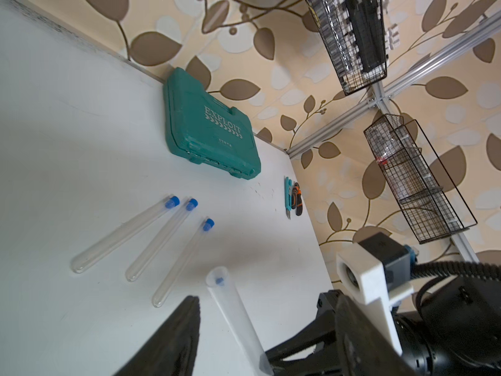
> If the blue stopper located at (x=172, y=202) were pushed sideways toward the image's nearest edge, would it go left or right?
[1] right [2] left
[2] left
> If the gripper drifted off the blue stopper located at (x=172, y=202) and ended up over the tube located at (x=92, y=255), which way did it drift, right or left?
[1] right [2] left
[2] left
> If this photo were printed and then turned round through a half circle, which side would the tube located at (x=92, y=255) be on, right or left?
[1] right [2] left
[1] right
